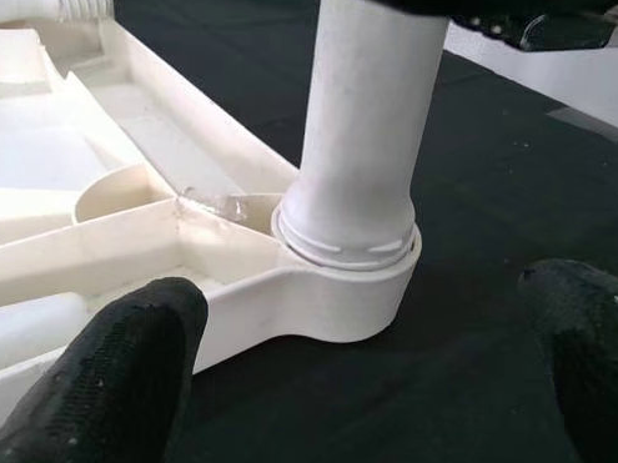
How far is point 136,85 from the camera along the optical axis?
354 millimetres

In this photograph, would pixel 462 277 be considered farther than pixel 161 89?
No

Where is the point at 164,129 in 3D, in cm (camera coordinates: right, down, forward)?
(-8.7, -6.1, 31.1)

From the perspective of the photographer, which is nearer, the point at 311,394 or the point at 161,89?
the point at 311,394

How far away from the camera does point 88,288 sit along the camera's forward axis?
0.190 m

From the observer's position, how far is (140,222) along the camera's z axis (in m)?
0.191

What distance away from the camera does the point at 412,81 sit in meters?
0.145

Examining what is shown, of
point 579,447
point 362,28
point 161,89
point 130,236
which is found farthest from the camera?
point 161,89

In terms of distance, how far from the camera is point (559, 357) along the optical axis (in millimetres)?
81

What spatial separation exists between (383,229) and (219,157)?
134mm

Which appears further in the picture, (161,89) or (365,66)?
(161,89)

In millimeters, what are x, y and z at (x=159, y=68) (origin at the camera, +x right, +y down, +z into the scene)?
(-95, -103, 326)

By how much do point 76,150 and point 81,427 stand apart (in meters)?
0.249

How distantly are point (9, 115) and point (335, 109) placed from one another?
23.9 centimetres

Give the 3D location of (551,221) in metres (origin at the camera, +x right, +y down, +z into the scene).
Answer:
(0.134, -0.005, 0.277)

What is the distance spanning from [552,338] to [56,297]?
5.77 inches

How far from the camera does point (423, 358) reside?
19.0 cm

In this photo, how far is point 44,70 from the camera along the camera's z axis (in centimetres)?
33.2

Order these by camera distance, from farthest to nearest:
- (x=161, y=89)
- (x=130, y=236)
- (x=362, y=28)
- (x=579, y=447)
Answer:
(x=161, y=89)
(x=130, y=236)
(x=362, y=28)
(x=579, y=447)

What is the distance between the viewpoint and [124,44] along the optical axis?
1.169ft

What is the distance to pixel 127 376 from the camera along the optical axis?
70mm

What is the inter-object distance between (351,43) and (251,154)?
0.379 ft
